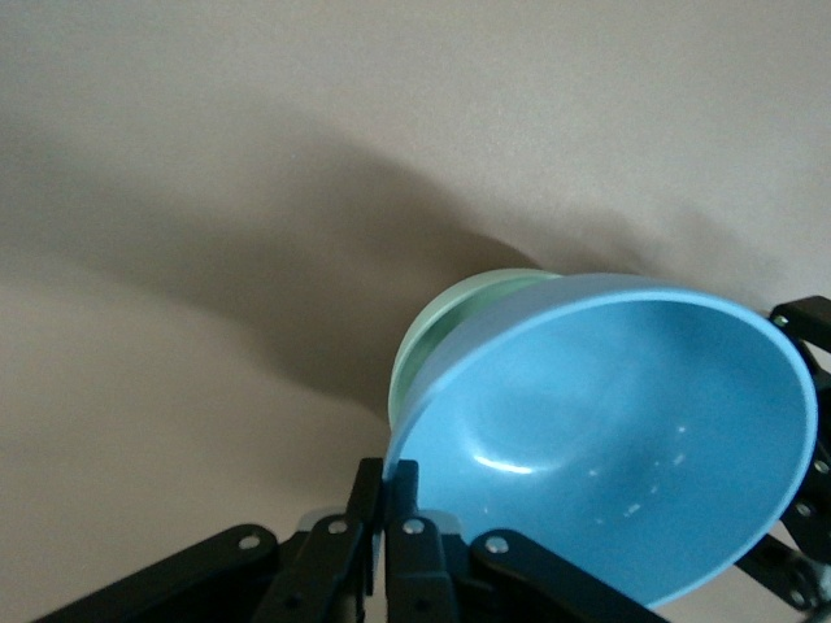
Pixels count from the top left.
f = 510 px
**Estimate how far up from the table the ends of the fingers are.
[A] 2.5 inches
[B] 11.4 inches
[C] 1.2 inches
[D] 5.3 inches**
D

